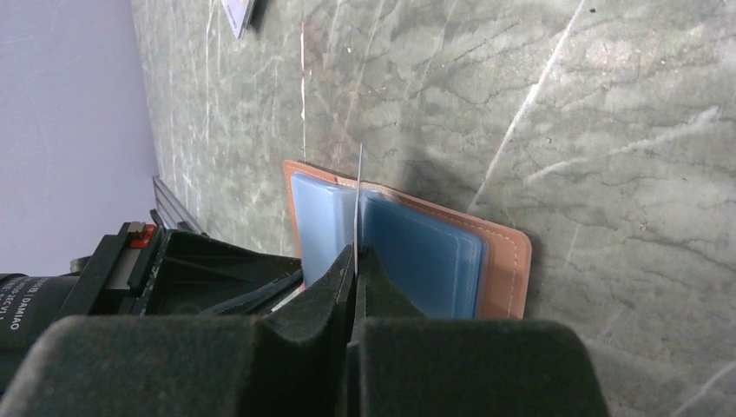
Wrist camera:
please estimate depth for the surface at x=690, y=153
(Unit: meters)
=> approximately 0.083 meters
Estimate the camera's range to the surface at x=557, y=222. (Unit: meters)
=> approximately 0.110 meters
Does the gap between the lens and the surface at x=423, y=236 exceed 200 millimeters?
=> no
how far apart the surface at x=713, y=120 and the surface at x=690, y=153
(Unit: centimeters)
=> approximately 0.8 centimeters
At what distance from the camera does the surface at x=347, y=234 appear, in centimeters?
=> approximately 18.5 centimeters
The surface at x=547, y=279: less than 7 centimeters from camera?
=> no
